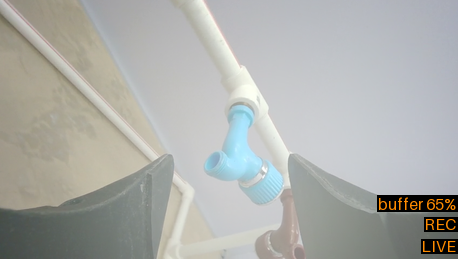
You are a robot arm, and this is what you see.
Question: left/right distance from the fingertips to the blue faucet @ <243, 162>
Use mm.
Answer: 10 mm to the right

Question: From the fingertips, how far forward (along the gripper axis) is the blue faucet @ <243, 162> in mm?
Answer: 20 mm

